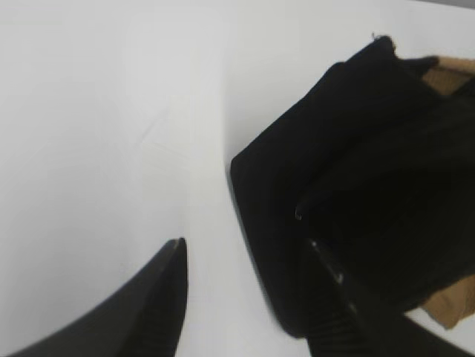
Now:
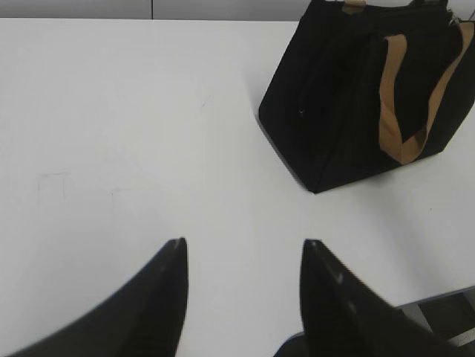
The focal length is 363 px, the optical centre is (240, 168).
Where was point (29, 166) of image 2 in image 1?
out of view
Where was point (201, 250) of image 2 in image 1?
out of view
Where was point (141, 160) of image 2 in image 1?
out of view
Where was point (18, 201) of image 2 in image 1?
out of view
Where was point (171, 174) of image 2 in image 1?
out of view
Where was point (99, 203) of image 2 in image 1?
out of view
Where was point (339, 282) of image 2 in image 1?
on the gripper
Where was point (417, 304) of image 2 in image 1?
out of view
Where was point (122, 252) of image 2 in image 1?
out of view
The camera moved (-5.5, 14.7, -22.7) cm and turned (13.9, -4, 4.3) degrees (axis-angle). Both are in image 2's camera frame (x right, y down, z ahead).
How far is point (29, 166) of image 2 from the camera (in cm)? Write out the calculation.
Same point in image 1: out of view, so can't triangulate
Depth ~ 38.3 cm
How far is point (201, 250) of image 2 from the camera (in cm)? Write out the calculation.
Same point in image 1: out of view, so can't triangulate
Depth ~ 35.0 cm
